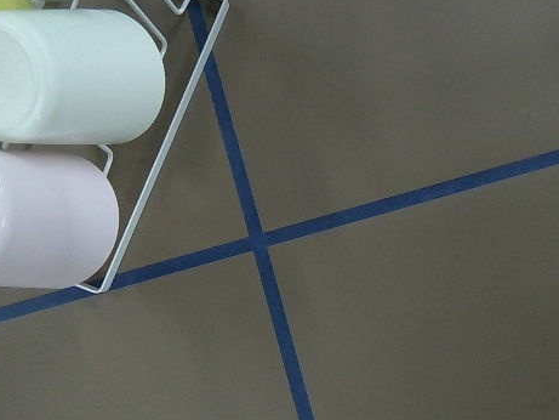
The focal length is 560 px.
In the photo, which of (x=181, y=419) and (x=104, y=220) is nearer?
(x=104, y=220)

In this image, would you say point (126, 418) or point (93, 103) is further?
point (126, 418)

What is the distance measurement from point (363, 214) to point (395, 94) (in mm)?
88

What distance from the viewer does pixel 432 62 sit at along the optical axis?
1.308 ft

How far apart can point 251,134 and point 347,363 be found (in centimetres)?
17.2

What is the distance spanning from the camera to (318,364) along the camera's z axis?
15.12 inches

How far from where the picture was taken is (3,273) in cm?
25.3

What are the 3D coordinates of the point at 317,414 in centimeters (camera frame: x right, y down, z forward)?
(2.5, 13.7, 38.1)

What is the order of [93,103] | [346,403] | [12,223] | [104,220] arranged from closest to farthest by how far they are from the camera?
[12,223]
[93,103]
[104,220]
[346,403]

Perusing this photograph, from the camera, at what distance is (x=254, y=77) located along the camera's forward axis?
15.91 inches

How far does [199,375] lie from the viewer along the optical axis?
0.387m

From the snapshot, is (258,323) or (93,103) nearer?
(93,103)

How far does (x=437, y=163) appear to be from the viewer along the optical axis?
0.392 meters

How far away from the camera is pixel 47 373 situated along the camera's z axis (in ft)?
1.287

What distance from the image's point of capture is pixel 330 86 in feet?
1.315

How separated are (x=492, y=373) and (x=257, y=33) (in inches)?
11.26

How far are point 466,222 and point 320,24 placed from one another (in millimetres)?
174

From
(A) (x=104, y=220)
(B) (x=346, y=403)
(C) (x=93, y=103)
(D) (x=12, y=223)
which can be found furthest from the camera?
(B) (x=346, y=403)

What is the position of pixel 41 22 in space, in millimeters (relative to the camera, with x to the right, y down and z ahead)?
(-107, -84, 252)

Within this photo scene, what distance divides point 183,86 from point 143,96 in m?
0.109

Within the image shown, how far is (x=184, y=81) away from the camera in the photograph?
40.6 cm

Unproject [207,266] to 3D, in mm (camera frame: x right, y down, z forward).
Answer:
(-50, 39, 394)
